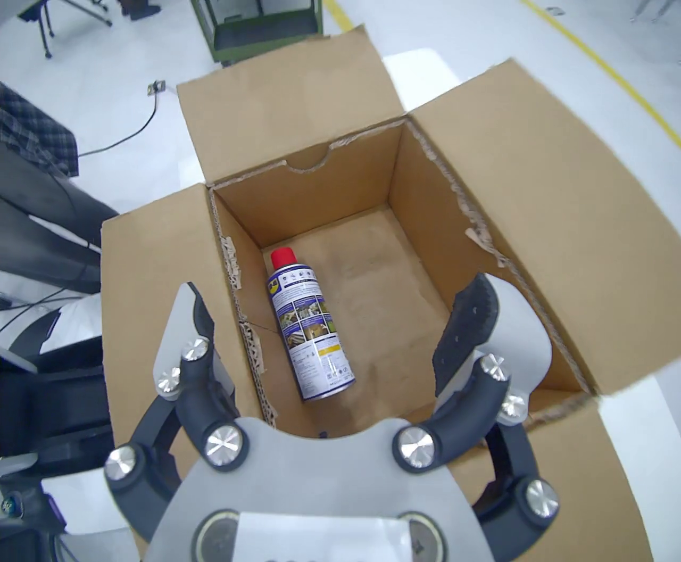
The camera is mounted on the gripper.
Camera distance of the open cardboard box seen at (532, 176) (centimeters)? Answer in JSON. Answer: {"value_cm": 20.9}
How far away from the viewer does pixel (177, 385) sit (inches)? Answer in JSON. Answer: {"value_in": 3.1}
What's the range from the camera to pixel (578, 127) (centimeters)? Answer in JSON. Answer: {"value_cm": 20.5}
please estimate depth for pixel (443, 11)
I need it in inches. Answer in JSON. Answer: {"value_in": 59.3}
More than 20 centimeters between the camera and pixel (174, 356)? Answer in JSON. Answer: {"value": false}
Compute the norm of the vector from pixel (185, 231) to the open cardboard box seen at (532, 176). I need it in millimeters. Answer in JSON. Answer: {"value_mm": 315}
